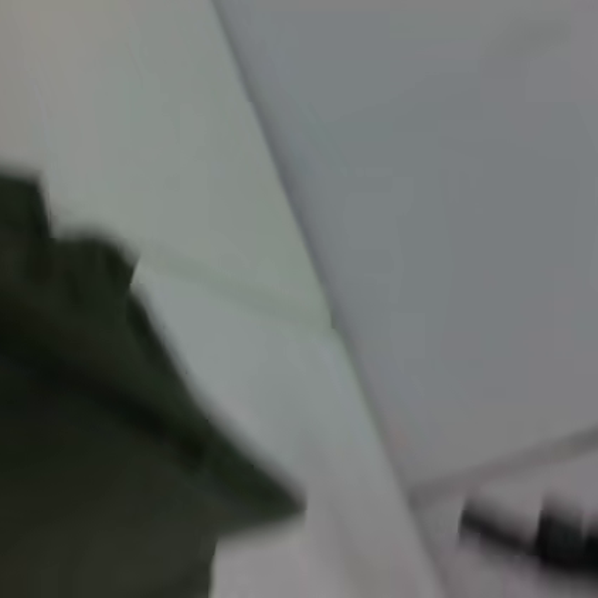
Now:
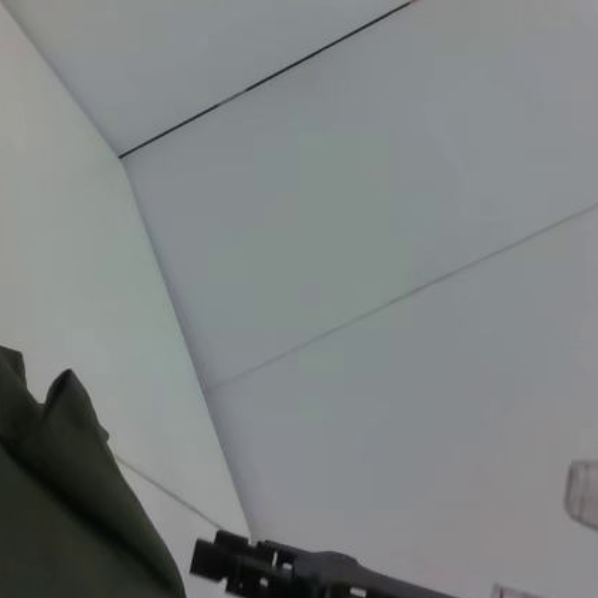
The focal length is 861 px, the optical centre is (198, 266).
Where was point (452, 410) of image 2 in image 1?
[556, 186]
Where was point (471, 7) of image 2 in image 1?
out of view
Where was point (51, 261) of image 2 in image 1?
[88, 56]
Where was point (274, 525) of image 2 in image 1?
[355, 311]
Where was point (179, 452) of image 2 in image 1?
[248, 250]
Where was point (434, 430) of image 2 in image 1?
[533, 208]
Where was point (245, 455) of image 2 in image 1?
[325, 241]
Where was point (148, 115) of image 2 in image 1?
out of view
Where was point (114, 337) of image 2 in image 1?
[169, 134]
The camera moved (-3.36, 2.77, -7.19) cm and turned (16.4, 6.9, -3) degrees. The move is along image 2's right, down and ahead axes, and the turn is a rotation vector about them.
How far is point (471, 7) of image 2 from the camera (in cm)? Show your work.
Match in image 1: out of view, so can't triangulate
Depth ≈ 112.8 cm
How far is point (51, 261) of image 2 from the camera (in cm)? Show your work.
Match in image 1: (88, 56)
Lens distortion: small
Corrected for the turn = (88, 56) rotated by (-16.4, -6.9, 3) degrees = (-11, 297)
Shift in x = -11 - 51 = -62 px
Pixels from centre = -11 - 198 = -209 px
Depth = (focal length · move right - pixels from centre · move ahead) / shift = (861 · (-3.36) - (-209) · (-7.19)) / (-62) = (-2892.96 - 1502.71) / (-62) = -4395.67 / (-62) = 70.9 cm
